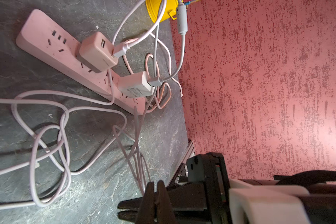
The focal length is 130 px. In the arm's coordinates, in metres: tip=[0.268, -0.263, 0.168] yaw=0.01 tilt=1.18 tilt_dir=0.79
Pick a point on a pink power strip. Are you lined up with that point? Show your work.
Pink power strip: pixel (52, 45)
Where the gripper would land if lowered straight down: (52, 170)
Offset right in the picture ~ -0.037 m
Offset up in the picture ~ 0.142 m
Picture right, in the arm's axes = (cos(yaw), sin(yaw)) = (cos(0.01), sin(0.01)) = (1.000, 0.010)
Picture up, in the arm's axes = (-sin(yaw), cos(yaw)) = (-0.010, 1.000)
Move = offset right * picture right + offset up * picture up = -0.037 * (1.000, 0.010) + 0.142 * (-0.010, 1.000) = (-0.038, 0.142) m
New position = tip + move = (0.268, -0.263) + (-0.038, 0.142) = (0.230, -0.121) m
Length of the move = sqrt((-0.038)**2 + 0.142**2) = 0.147 m
Lined up (within 0.02 m)? 0.147 >= 0.02, so no
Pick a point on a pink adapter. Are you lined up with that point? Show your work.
Pink adapter: pixel (97, 51)
Where the gripper would land if lowered straight down: (52, 170)
Offset right in the picture ~ -0.003 m
Offset up in the picture ~ 0.141 m
Picture right, in the arm's axes = (cos(yaw), sin(yaw)) = (cos(0.01), sin(0.01)) = (1.000, 0.010)
Picture up, in the arm's axes = (-sin(yaw), cos(yaw)) = (-0.010, 1.000)
Move = offset right * picture right + offset up * picture up = -0.003 * (1.000, 0.010) + 0.141 * (-0.010, 1.000) = (-0.004, 0.141) m
New position = tip + move = (0.268, -0.263) + (-0.004, 0.141) = (0.264, -0.122) m
Length of the move = sqrt((-0.004)**2 + 0.141**2) = 0.141 m
Lined up (within 0.02 m)? 0.141 >= 0.02, so no
